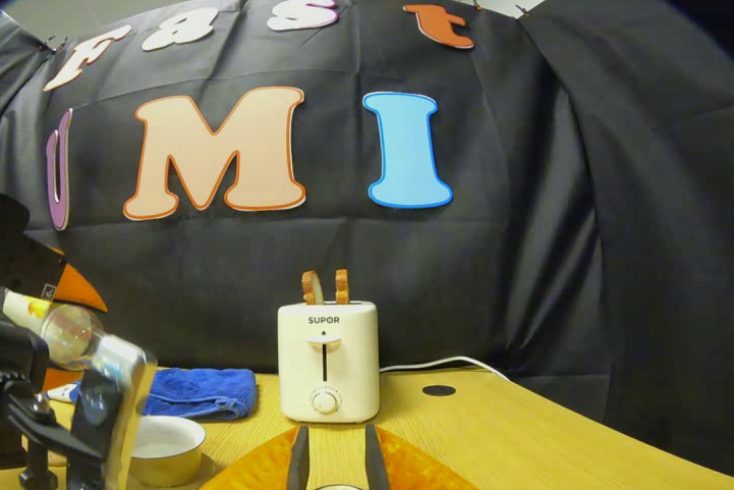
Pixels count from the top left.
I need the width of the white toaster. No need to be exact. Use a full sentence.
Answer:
The physical width of the white toaster comes out to 127 mm.
